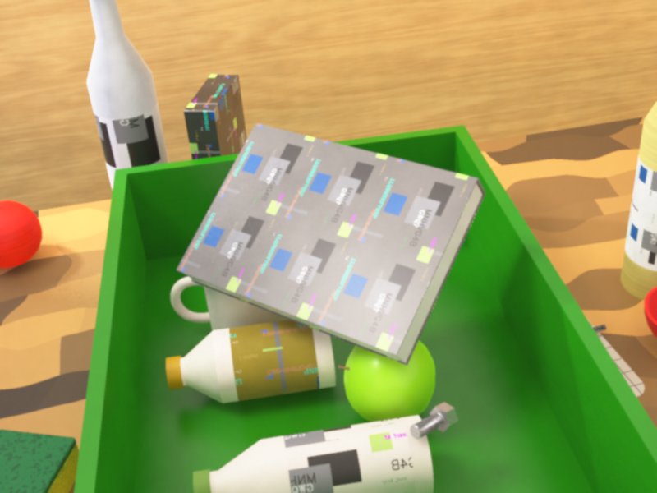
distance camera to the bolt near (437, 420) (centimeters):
68.0
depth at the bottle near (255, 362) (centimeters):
77.6
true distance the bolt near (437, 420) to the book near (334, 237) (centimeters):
18.6
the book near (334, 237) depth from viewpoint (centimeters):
76.7
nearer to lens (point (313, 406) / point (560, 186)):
point (313, 406)
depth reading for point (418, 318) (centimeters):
71.7
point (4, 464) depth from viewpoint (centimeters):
72.6
